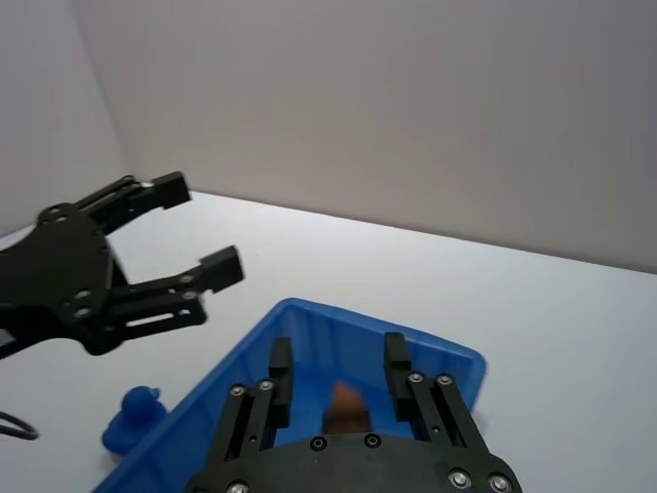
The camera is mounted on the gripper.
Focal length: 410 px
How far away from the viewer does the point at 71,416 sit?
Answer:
370 millimetres
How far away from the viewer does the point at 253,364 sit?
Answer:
326 millimetres
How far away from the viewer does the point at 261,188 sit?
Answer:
701 millimetres
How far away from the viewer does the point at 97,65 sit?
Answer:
759 millimetres
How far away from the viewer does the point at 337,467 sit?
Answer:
97 millimetres
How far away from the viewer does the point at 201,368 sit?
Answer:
402 millimetres
